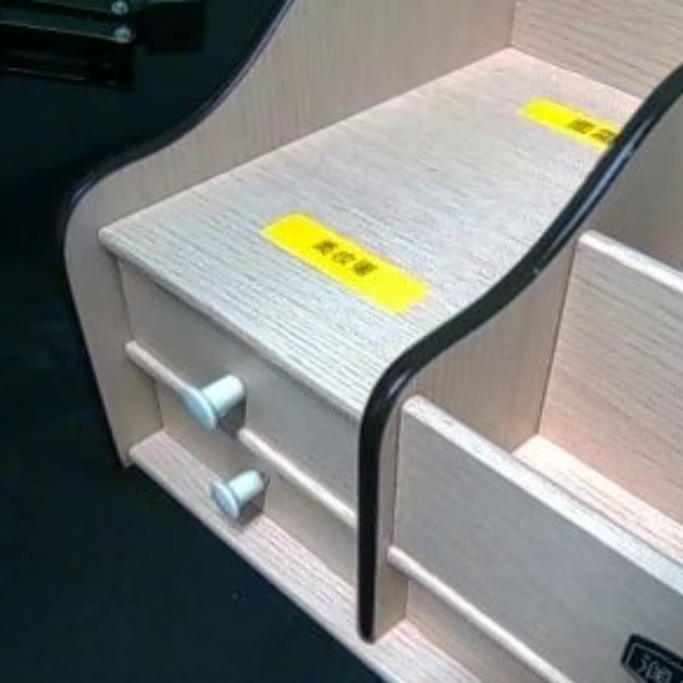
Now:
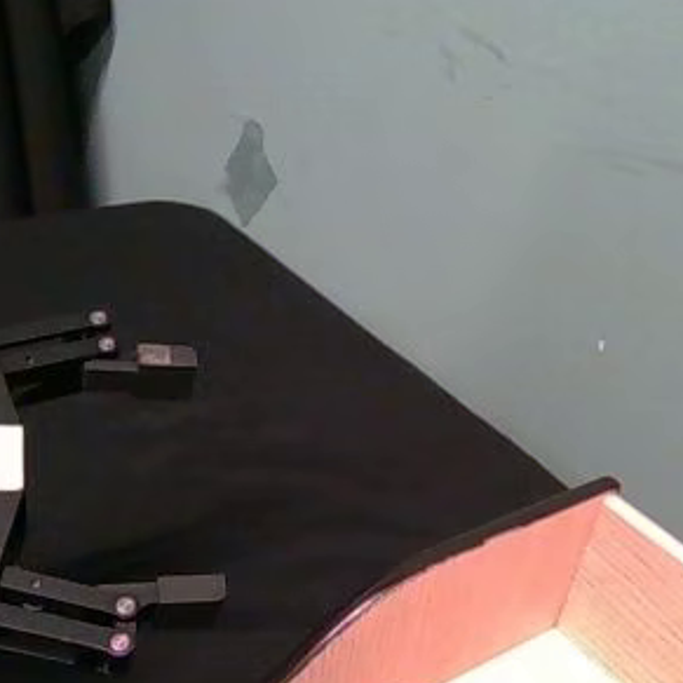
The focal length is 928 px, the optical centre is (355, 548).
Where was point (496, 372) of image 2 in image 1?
out of view
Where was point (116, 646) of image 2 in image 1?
[119, 36]
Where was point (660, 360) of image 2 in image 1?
out of view
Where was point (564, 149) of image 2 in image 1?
out of view
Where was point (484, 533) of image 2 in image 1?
out of view
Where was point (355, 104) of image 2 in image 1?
out of view
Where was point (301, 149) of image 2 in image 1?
out of view
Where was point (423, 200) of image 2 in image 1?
out of view
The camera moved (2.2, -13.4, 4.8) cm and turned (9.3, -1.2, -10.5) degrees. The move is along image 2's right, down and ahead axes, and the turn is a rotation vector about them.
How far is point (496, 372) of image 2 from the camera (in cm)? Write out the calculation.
In image 1: out of view, so can't triangulate
Depth by eye ≈ 53.3 cm
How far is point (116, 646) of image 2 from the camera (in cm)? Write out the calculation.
In image 1: (119, 36)
Lens distortion: small
Corrected for the turn = (119, 36) rotated by (-9.3, 1.2, 10.5) degrees = (232, 190)
Shift in y = 190 - 646 = -456 px
Pixels from centre = 190 - 548 = -358 px
Depth = (focal length · move down - pixels from centre · move ahead) / shift = (928 · (-13.4) - (-358) · 4.8) / (-456) = (-12435.2 - (-1718.4)) / (-456) = -10716.8 / (-456) = 23.5 cm
